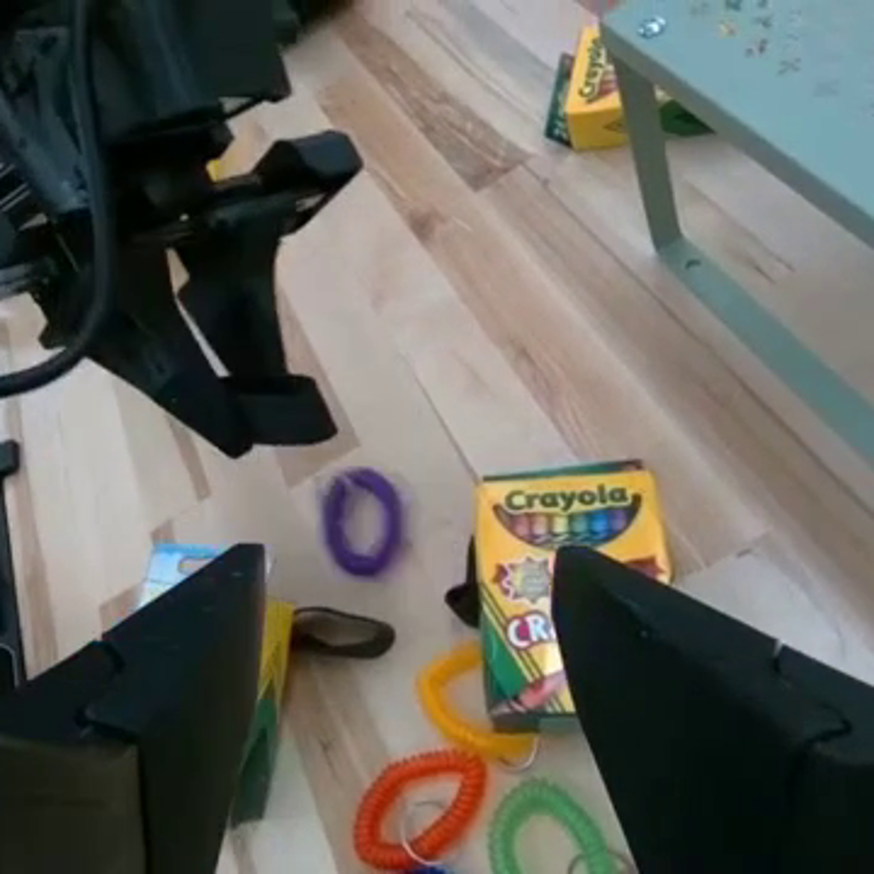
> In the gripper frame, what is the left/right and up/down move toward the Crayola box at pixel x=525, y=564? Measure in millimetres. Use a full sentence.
The in-plane displacement from the gripper axis to the Crayola box at pixel x=525, y=564 amounts to 64 mm to the right and 99 mm down.
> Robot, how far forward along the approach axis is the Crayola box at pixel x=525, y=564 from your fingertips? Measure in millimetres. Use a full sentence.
Along the gripper's pointing direction, the Crayola box at pixel x=525, y=564 lies ahead of the fingertips by 180 mm.
